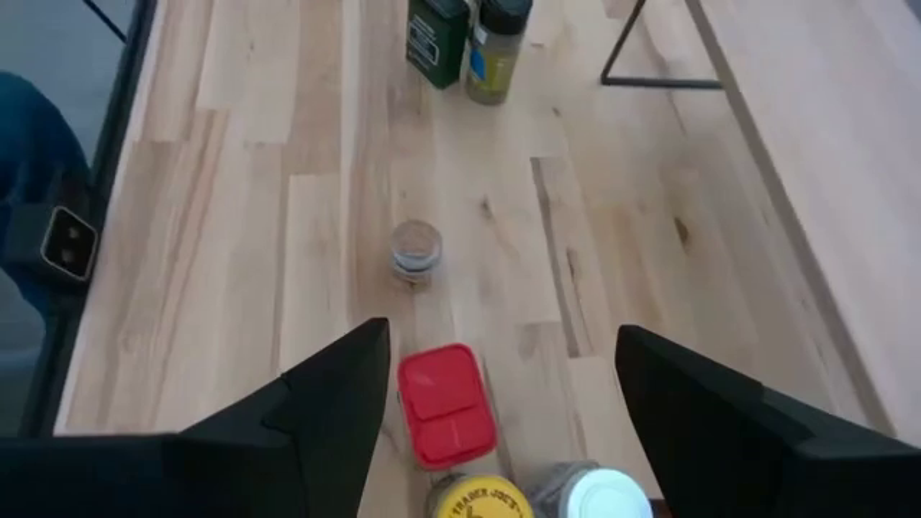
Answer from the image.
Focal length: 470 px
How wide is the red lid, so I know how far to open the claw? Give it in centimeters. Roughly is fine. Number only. 5
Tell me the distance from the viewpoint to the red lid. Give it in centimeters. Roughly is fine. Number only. 27
